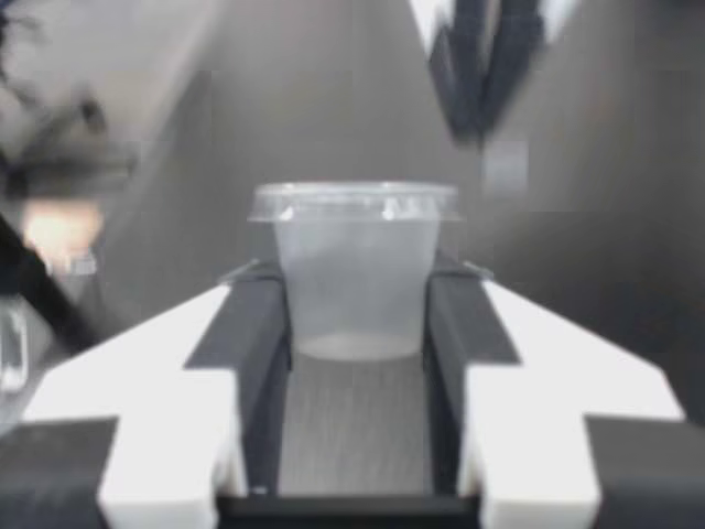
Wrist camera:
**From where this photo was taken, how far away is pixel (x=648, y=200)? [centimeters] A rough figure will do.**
I'd estimate 29 cm.

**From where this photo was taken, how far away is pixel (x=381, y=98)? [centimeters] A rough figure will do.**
I'd estimate 41 cm.

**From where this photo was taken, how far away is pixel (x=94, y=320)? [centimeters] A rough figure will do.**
I'd estimate 33 cm.

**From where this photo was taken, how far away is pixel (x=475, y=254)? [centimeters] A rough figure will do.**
I'd estimate 30 cm.

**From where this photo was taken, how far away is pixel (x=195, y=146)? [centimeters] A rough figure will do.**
I'd estimate 42 cm.

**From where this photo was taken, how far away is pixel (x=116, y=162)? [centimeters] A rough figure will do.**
I'd estimate 160 cm.

